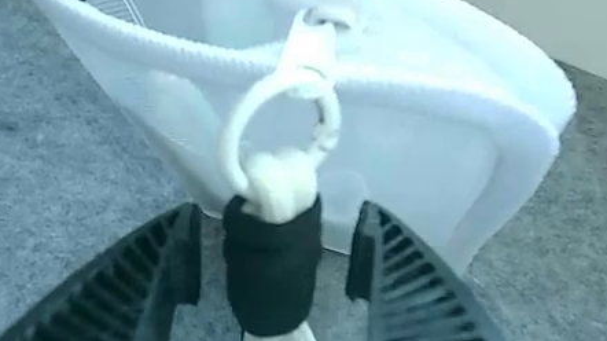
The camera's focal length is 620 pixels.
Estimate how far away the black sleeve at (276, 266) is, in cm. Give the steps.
Physical size ≈ 1.7 cm
Endpoints: (225, 266), (317, 266)
Size in the image = 317 − 225 = 92 px
Distance = focal length × physical size ÷ size in the image = 620 × 1.7 ÷ 92 = 11.5 cm
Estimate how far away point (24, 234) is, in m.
0.299
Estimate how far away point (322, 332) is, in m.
0.257
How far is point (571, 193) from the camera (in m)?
0.331
